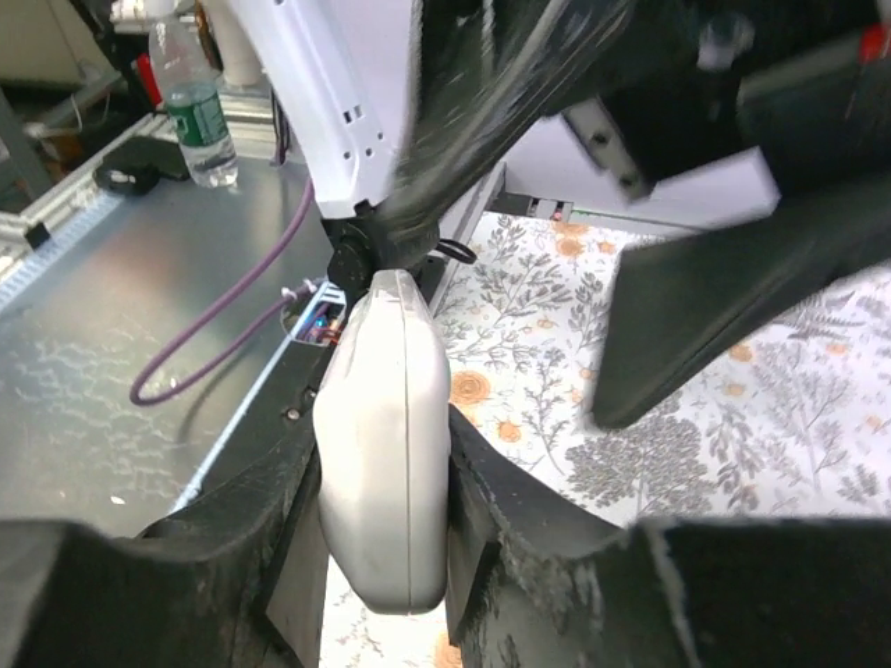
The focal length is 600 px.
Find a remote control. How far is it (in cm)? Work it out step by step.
Location: (383, 419)
Edge pixels: (316, 442), (450, 442)
Size in pixels = 450 - 316 = 134 px
True size ≈ 2.0 cm
Distance = focal length × true size / size in pixels = 600 × 2.0 / 134 = 9.0 cm
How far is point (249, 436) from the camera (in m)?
0.508
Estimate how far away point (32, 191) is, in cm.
219.2
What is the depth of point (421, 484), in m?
0.088
